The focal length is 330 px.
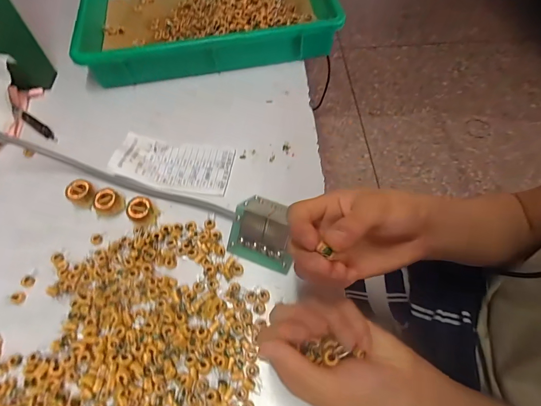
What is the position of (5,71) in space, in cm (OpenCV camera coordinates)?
(-34.2, -17.0, 42.7)

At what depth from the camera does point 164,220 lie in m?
0.376

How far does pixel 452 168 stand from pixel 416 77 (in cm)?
51.2

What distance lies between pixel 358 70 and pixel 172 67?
4.258ft

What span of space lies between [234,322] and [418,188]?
1.126 meters

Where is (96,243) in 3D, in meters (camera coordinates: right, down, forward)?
(-0.185, 0.044, 0.353)

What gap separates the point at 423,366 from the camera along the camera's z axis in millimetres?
259

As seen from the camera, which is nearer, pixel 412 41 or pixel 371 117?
pixel 371 117

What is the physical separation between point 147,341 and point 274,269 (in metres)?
0.132

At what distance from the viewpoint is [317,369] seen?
22.0 centimetres

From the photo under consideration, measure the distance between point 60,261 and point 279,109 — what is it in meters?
0.317

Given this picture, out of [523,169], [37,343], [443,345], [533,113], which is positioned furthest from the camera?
[533,113]

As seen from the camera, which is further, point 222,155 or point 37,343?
point 222,155

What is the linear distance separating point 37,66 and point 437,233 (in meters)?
0.549

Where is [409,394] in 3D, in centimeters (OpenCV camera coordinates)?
(9.7, 13.3, 23.0)

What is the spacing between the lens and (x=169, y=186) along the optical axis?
0.386 metres

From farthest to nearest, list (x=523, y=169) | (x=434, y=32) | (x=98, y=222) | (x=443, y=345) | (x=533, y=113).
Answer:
1. (x=434, y=32)
2. (x=533, y=113)
3. (x=523, y=169)
4. (x=443, y=345)
5. (x=98, y=222)

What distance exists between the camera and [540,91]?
1.543 meters

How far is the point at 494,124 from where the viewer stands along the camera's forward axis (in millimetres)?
1398

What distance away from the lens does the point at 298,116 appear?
1.463 ft

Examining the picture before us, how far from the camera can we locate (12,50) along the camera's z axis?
43.7 centimetres

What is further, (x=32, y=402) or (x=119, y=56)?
(x=119, y=56)

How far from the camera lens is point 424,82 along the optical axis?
1513mm
